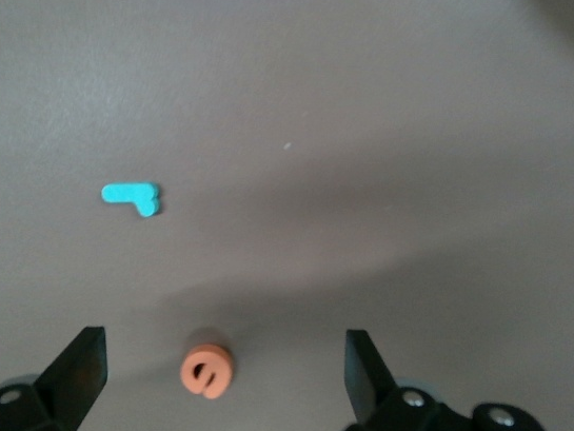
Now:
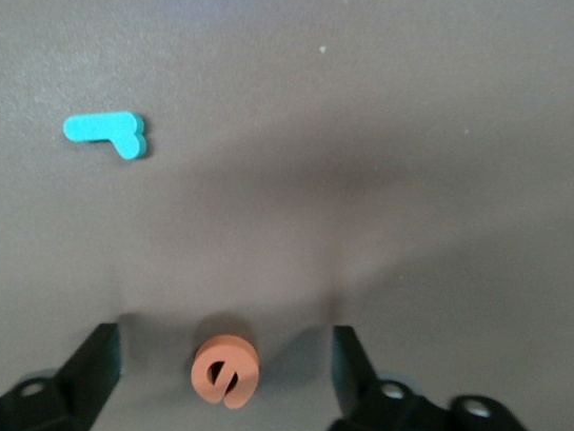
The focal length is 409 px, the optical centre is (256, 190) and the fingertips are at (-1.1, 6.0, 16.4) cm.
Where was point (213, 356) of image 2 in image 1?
[198, 359]
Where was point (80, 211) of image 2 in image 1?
[108, 251]
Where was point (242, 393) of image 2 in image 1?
[218, 388]
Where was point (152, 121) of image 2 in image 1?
[164, 188]
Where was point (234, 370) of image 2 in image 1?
[212, 370]
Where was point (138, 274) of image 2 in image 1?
[146, 295]
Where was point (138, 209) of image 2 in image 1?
[150, 250]
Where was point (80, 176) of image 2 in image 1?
[110, 227]
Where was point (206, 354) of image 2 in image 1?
[193, 357]
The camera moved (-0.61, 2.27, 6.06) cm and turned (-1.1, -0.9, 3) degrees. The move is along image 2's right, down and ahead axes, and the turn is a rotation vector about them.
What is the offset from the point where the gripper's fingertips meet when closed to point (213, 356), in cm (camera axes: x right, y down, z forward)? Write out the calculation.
Same point in image 1: (198, 359)
Lens distortion: small
With the camera's turn undone = (198, 359) rotated by (1.1, 0.9, -3) degrees = (214, 352)
Disparity in y = 352 - 356 = -4 px, too small to triangulate
Depth by eye ≈ 15.2 cm
Right of the camera = (x - centre x) · depth / focal length = (213 - 256) · 15.2 / 409 = -1.6 cm
Down from the camera = (y - centre y) · depth / focal length = (356 - 190) · 15.2 / 409 = 6.2 cm
Offset = (right, down, depth) - fingertips = (-1.6, 6.2, 15.2) - (-1.1, 6.0, 16.4) = (-0.5, 0.2, -1.2) cm
Between the fingers? yes
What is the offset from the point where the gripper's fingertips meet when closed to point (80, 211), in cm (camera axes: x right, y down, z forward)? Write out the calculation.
Same point in image 1: (108, 251)
Lens distortion: small
With the camera's turn undone = (108, 251) rotated by (1.1, 0.9, -3) degrees = (119, 250)
Disparity in x = 119 - 80 = 39 px
Pixels from centre = 119 - 256 = -137 px
Depth = (focal length · move right - pixels from centre · move ahead) / disparity = (409 · (-0.61) - (-137) · 6.06) / 39 = (-249.49 - (-830.22)) / 39 = 580.73 / 39 = 14.9 cm
Right of the camera = (x - centre x) · depth / focal length = (80 - 256) · 14.9 / 409 = -6.4 cm
Down from the camera = (y - centre y) · depth / focal length = (211 - 190) · 14.9 / 409 = 0.8 cm
Offset = (right, down, depth) - fingertips = (-6.4, 0.8, 14.9) - (-1.1, 6.0, 16.4) = (-5.3, -5.2, -1.5) cm
Between the fingers? no
